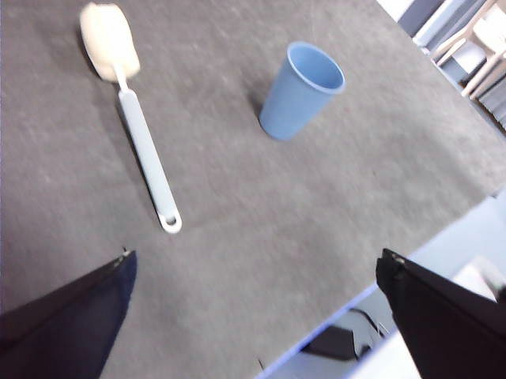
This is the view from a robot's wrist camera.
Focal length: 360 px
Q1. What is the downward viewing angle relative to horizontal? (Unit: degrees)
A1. 47

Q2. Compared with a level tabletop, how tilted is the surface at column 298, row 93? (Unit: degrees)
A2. 83

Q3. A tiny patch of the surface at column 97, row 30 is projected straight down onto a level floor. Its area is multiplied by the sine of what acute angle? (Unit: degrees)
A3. 48

